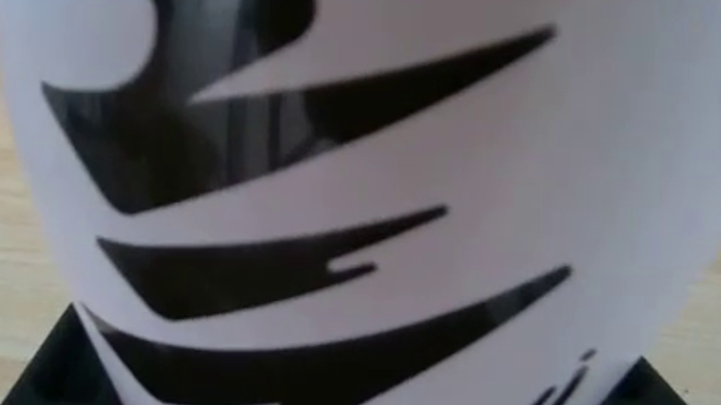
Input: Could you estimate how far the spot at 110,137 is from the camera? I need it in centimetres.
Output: Measured from the camera, the spot at 110,137 is 5.0 cm away.
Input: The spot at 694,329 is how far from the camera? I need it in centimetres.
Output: Measured from the camera, the spot at 694,329 is 23.9 cm away.
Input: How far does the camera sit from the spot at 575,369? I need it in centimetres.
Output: The camera sees the spot at 575,369 at a depth of 6.7 cm.
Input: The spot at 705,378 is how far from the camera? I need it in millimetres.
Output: Seen from the camera, the spot at 705,378 lies at a depth of 222 mm.
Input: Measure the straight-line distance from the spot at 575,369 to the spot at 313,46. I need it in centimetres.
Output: Going straight from the spot at 575,369 to the spot at 313,46 covers 4.6 cm.
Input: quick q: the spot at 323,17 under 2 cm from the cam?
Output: No
